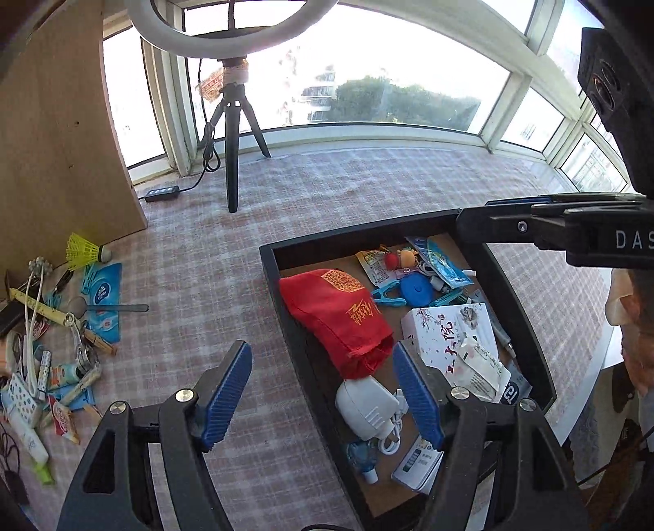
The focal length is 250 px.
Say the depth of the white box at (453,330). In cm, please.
25.5 cm
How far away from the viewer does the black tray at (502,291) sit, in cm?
29.9 cm
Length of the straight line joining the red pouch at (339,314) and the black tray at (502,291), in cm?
26.1 cm
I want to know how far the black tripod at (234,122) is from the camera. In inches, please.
10.7 in
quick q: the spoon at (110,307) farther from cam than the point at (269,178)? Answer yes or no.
No
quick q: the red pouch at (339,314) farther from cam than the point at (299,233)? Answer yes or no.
No
